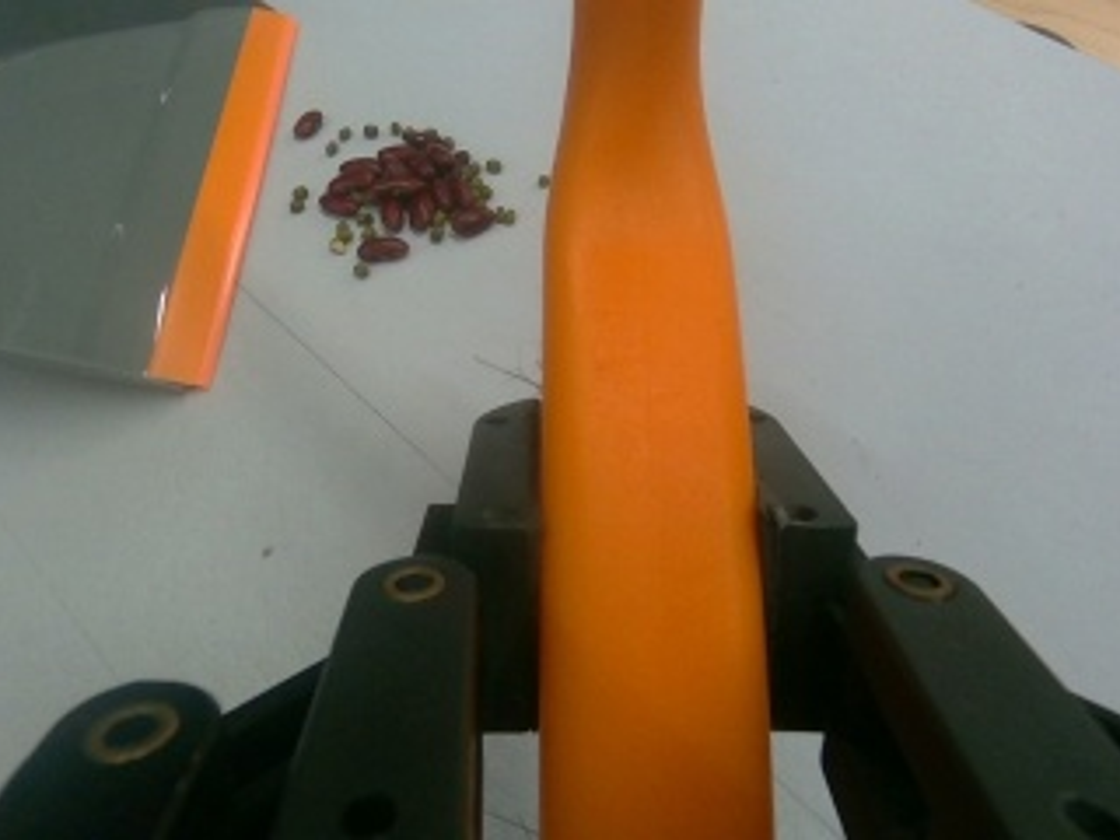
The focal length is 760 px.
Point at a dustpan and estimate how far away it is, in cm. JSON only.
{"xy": [40, 131], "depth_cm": 27.4}
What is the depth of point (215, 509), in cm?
20.5
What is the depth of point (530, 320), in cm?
23.6
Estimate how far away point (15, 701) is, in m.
0.18
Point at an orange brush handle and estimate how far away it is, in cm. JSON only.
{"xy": [652, 607], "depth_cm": 7.6}
